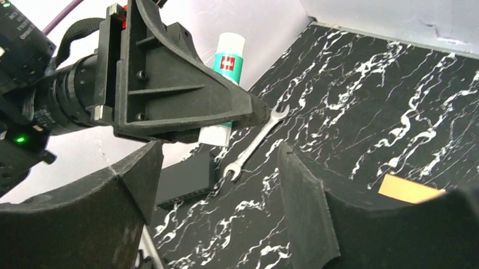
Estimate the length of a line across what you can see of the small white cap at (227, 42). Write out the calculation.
True span ~ 1.7 cm
Endpoints: (218, 41), (243, 46)
Span in pixels = sqrt((243 - 218)**2 + (46 - 41)**2) = 25 px
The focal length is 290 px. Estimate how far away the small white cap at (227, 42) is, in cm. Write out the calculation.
Depth = focal length * true span / span in pixels = 290 * 1.7 / 25 = 19.7 cm
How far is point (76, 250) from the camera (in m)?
0.067
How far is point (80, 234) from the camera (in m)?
0.069
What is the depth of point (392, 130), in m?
0.519
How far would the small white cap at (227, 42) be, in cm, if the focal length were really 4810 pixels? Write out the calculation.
Depth = focal length * true span / span in pixels = 4810 * 1.7 / 25 = 327.1 cm
